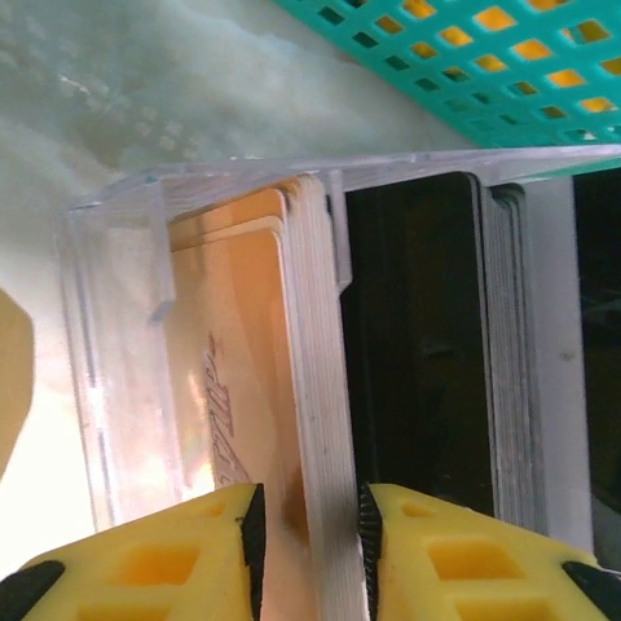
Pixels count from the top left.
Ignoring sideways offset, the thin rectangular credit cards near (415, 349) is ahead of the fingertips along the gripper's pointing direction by 0.3 inches.
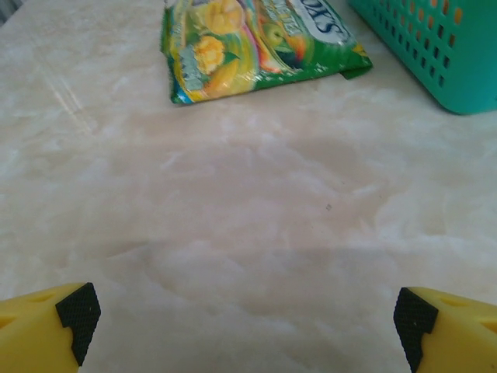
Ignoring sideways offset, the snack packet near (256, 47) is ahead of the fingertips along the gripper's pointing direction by 6.8 inches.
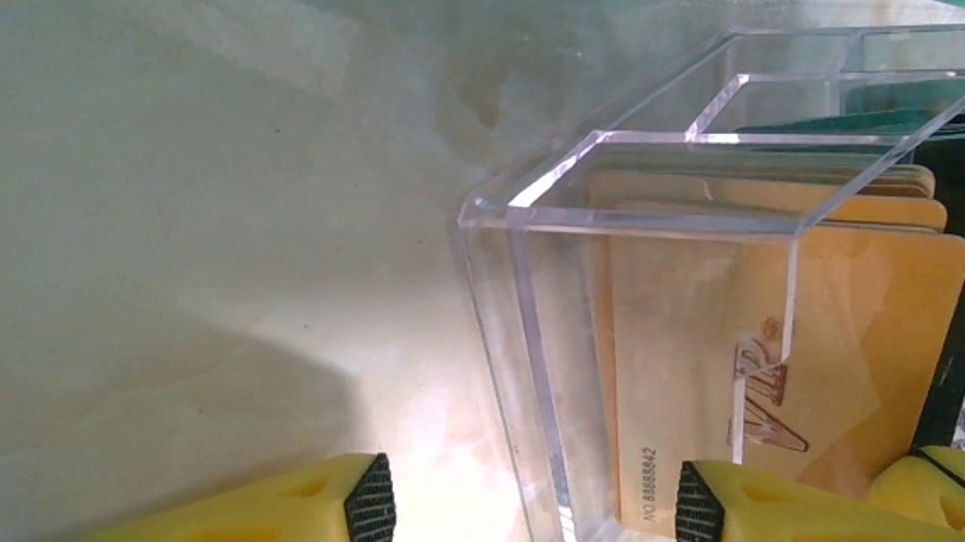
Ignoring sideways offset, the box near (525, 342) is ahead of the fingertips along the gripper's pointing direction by 1.4 inches.
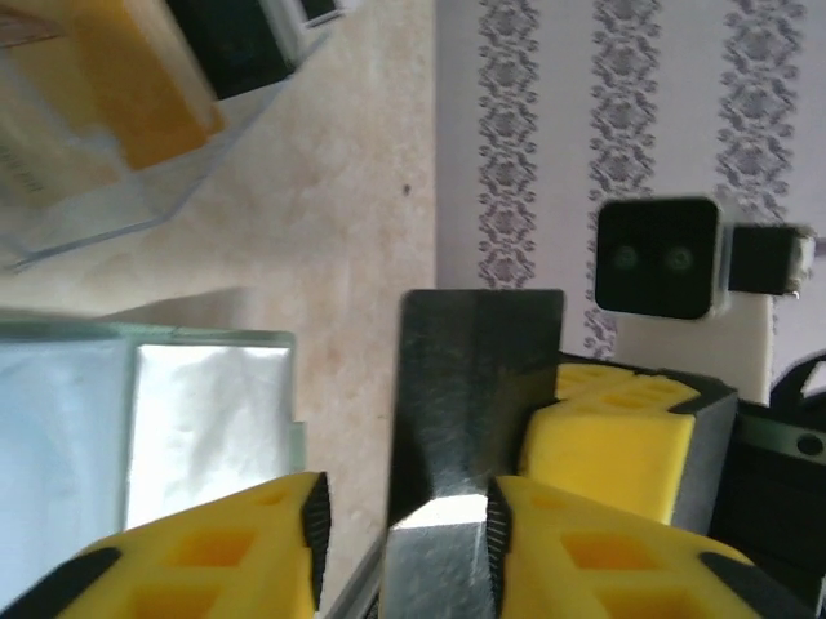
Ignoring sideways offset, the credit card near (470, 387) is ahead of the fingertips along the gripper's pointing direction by 0.6 inches.
